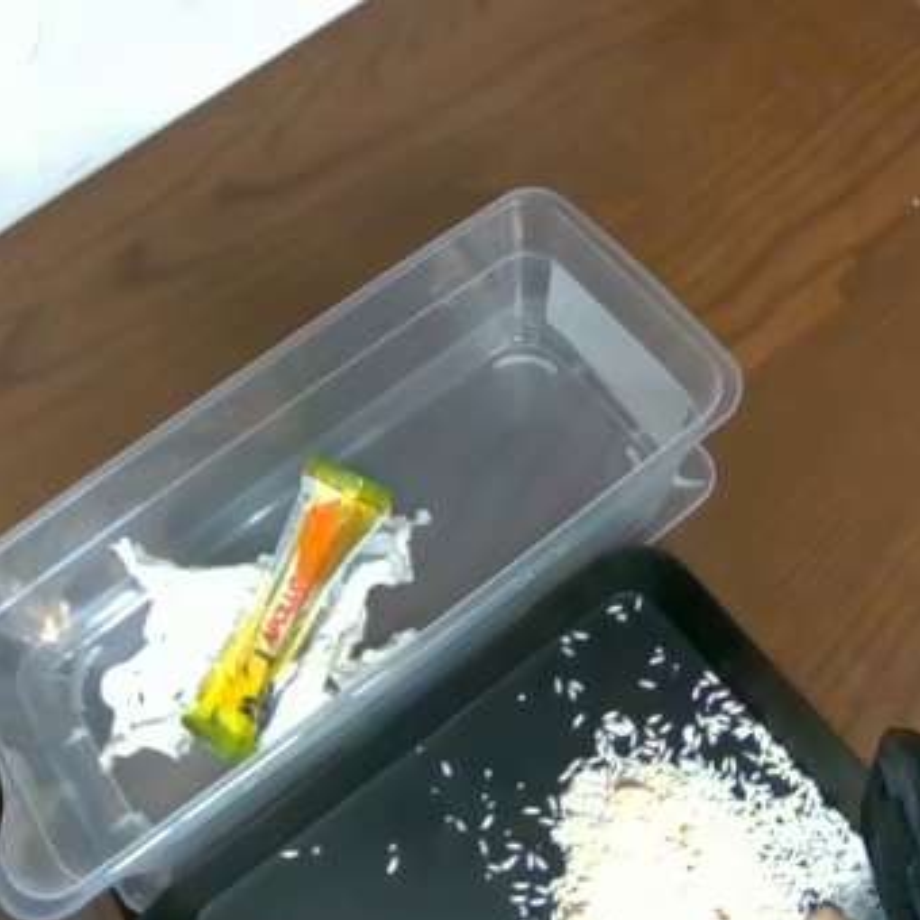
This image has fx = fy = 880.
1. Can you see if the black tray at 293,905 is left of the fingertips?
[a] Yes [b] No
[a] Yes
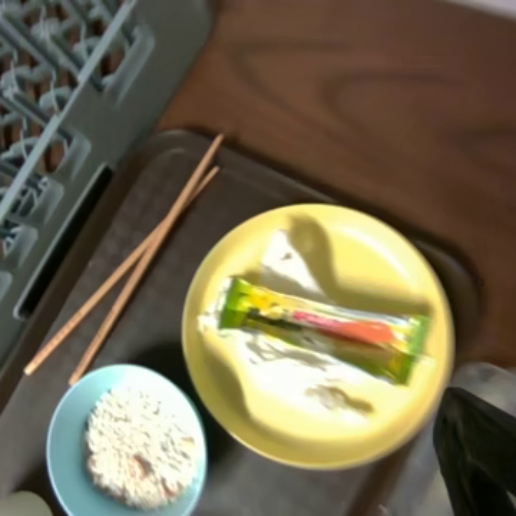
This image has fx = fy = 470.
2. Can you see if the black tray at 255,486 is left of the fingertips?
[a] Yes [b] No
[b] No
